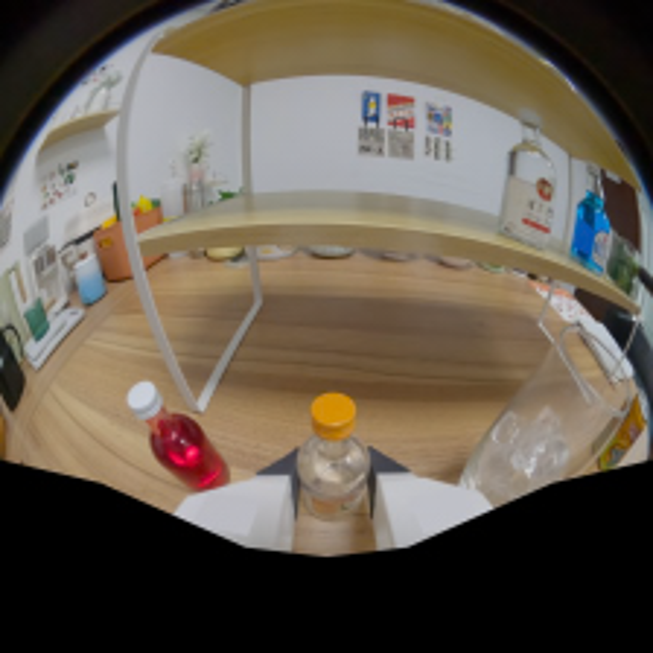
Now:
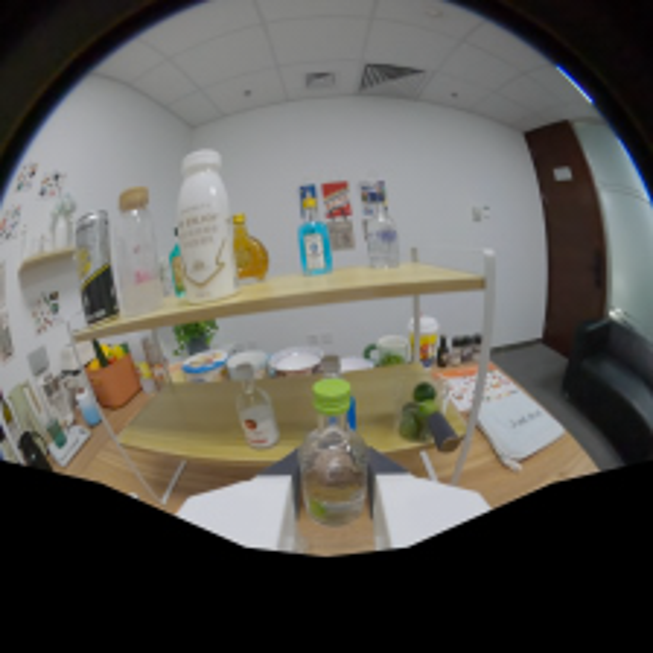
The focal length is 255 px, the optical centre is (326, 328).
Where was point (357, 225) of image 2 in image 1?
[418, 139]
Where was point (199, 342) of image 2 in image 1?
hidden
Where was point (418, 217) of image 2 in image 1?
[480, 149]
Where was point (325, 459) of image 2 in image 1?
moved
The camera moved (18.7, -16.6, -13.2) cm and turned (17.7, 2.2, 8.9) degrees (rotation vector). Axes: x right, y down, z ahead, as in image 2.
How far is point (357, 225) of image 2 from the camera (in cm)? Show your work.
In image 1: (418, 139)
Lens distortion: too large to triangulate
Depth: about 188.7 cm
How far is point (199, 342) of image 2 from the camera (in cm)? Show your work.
In image 1: hidden, so can't triangulate
Depth: about 141.1 cm
